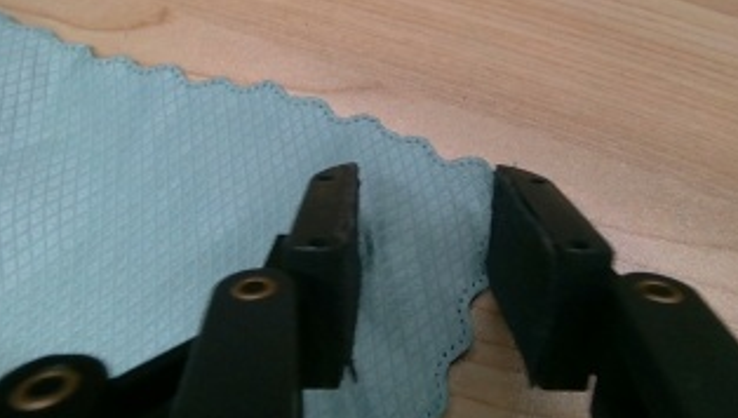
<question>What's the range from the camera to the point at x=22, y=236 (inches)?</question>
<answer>About 4.8 inches</answer>
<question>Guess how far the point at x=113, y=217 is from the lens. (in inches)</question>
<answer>About 4.8 inches</answer>
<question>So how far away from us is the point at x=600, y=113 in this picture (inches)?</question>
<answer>About 4.8 inches</answer>
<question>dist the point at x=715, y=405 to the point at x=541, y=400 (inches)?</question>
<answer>About 2.1 inches</answer>
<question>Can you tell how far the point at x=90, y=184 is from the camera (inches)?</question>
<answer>About 4.9 inches</answer>
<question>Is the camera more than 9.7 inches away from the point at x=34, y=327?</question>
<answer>Nope</answer>
